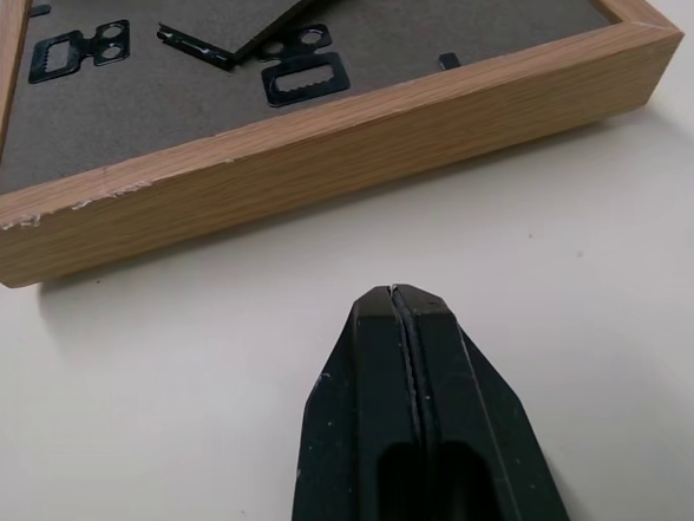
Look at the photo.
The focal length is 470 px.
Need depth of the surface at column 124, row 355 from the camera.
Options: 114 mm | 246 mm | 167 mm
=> 114 mm
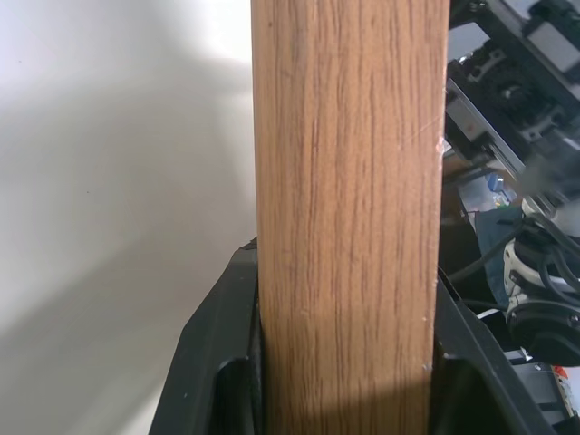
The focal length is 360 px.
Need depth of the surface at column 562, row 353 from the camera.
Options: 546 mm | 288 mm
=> 288 mm
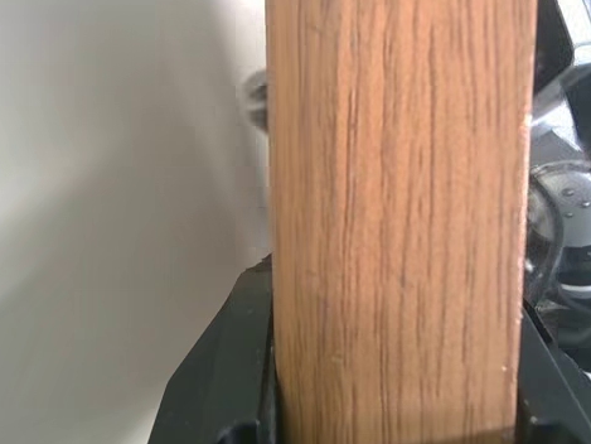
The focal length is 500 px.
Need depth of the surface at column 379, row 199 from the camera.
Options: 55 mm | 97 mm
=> 55 mm
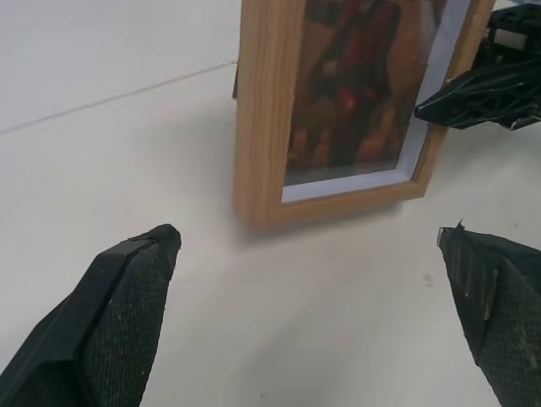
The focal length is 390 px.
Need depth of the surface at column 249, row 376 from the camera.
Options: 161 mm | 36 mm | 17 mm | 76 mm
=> 161 mm
